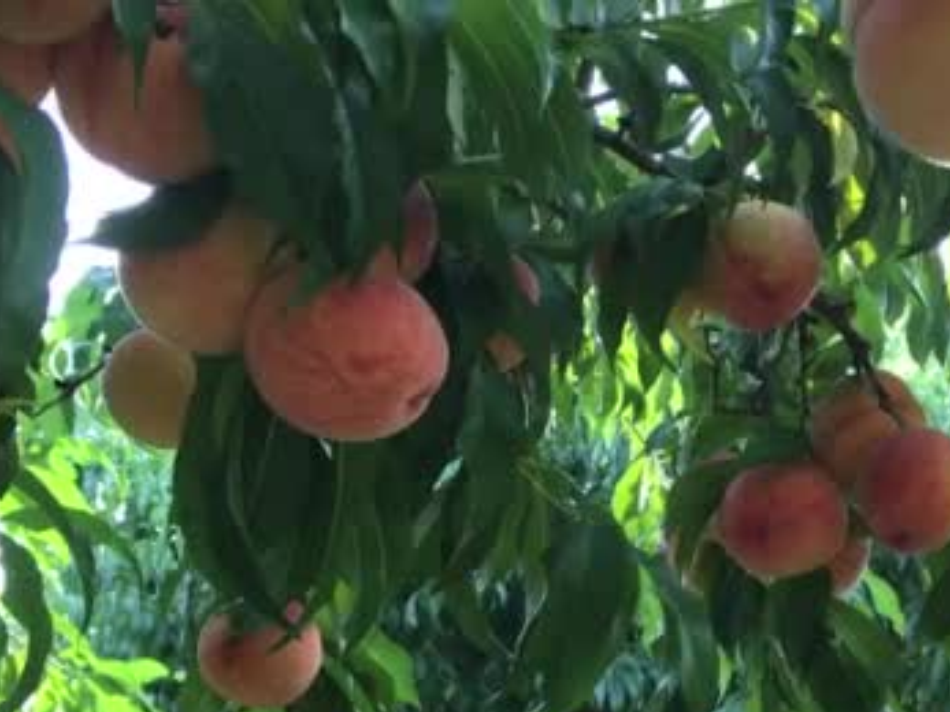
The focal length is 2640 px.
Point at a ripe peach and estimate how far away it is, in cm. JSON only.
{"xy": [349, 360], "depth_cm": 91.7}
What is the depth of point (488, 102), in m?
0.993
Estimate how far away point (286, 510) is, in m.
0.991
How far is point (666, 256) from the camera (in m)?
1.211
